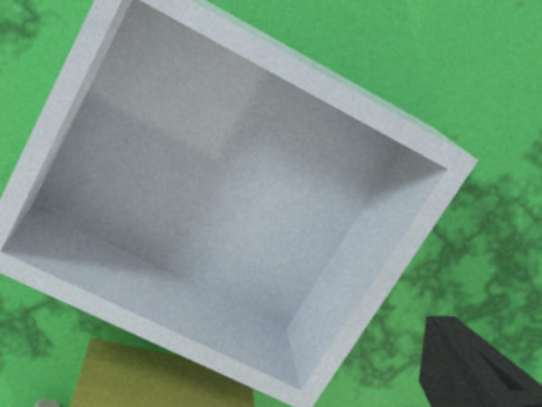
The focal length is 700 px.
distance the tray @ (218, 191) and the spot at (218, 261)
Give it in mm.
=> about 26mm
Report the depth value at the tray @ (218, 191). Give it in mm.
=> about 231mm
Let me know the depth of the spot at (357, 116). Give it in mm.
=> about 189mm
